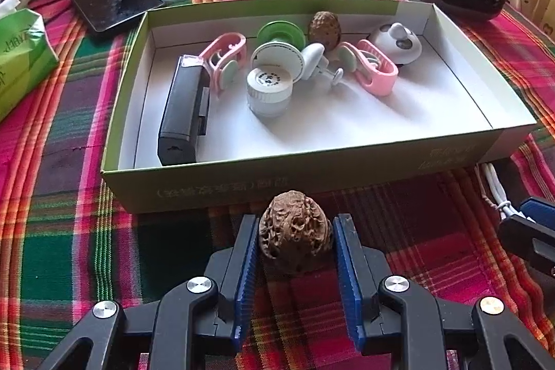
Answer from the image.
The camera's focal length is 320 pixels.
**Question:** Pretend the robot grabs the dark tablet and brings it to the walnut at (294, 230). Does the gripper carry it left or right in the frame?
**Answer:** Right

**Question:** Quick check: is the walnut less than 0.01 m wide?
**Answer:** No

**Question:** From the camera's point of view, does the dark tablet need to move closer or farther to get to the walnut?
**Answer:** Closer

